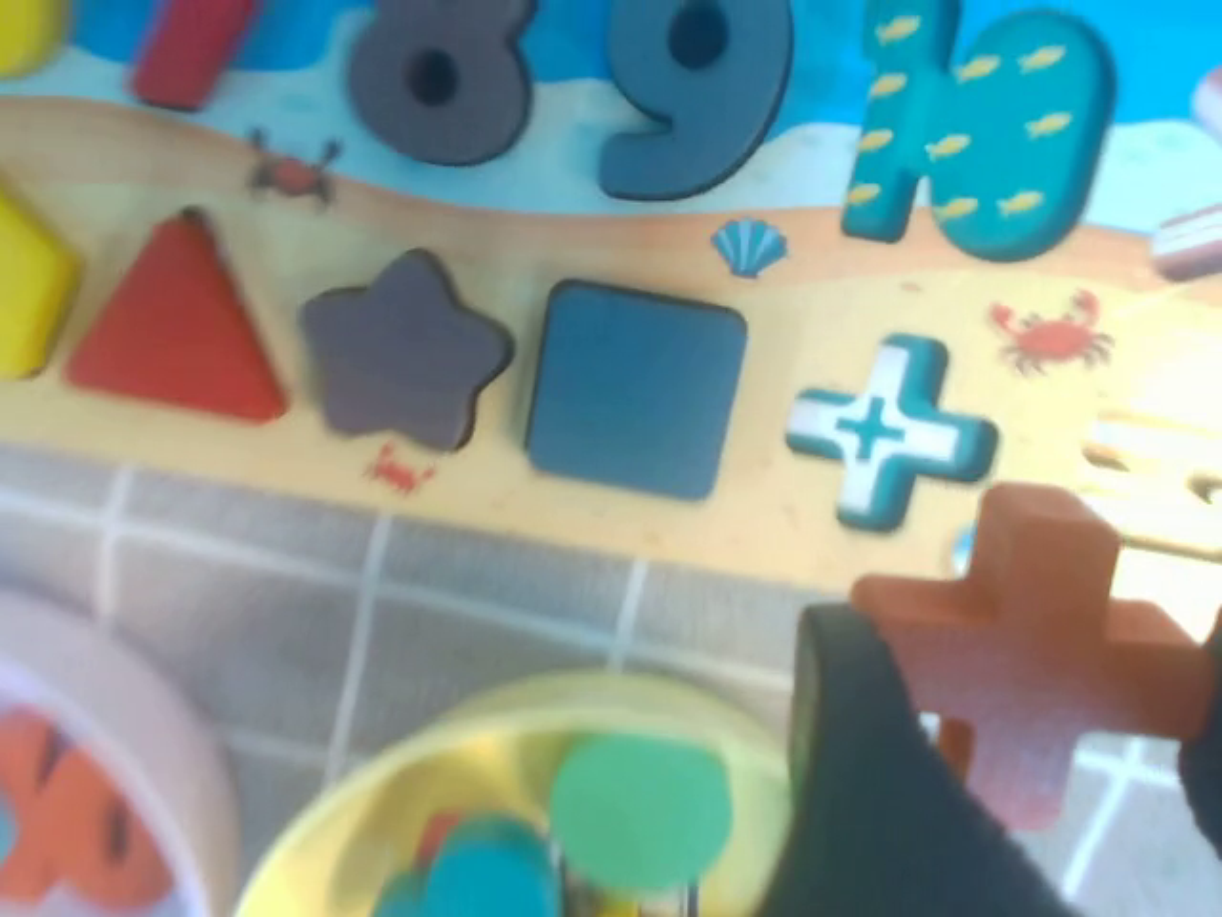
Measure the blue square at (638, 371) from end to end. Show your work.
Actual size ≈ 3.3 cm
Opposite edges: (617, 486), (652, 295)
Size in the image = √((652 − 617)² + (486 − 295)²) = 194 px
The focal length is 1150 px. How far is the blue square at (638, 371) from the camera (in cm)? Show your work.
Distance from the camera = focal length × actual size / size in the image = 1150 × 3.3 / 194 = 19.6 cm
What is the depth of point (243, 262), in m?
0.20
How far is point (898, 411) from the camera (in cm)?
19.9
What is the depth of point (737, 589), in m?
0.21
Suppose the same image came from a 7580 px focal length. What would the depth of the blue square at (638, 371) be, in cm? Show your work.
Distance from the camera = focal length × actual size / size in the image = 7580 × 3.3 / 194 = 128.9 cm
